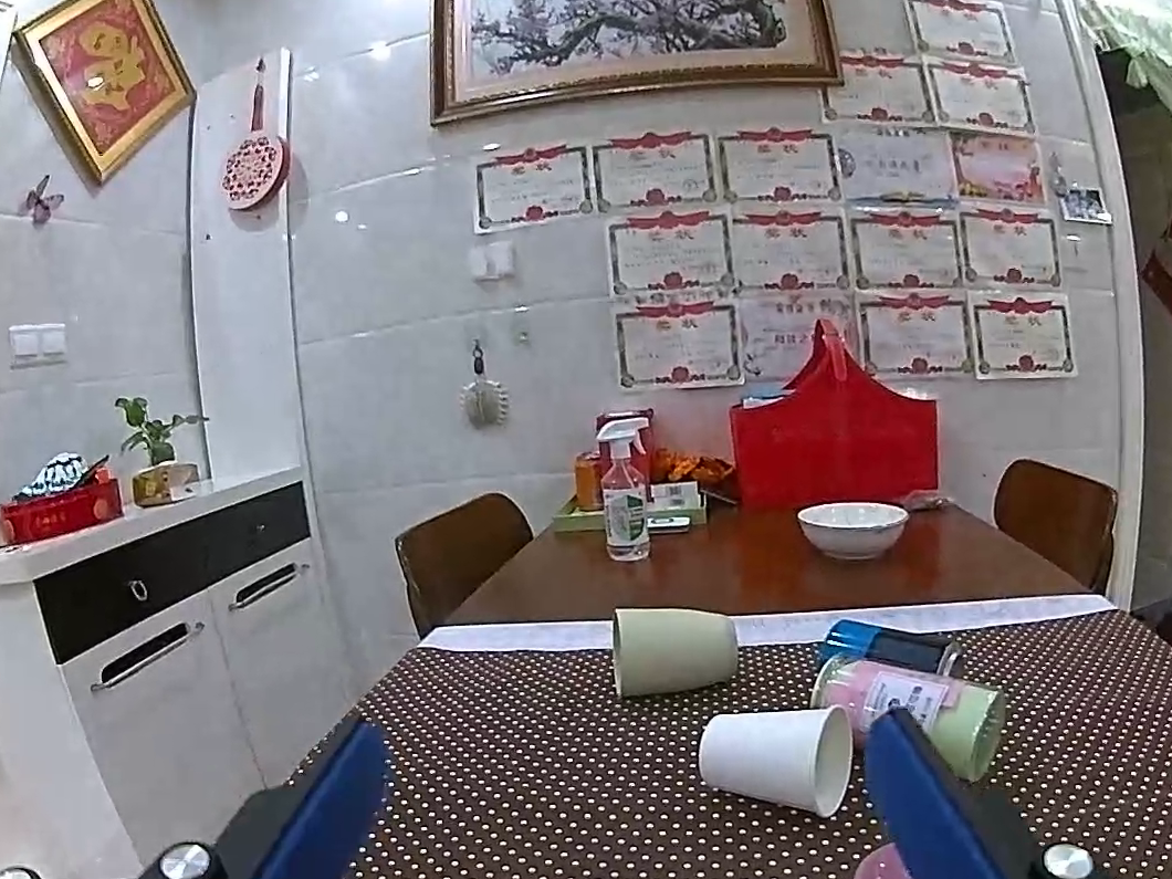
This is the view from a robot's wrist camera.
Question: At a constant speed, which of the green cup located at (675, 653) or the white paper cup located at (777, 759) would the camera reach later if heading straight for it?
Answer: the green cup

Question: If the green cup located at (675, 653) and the white paper cup located at (777, 759) were towed in a line straight toward the camera, would the white paper cup located at (777, 759) be in front?
Answer: yes

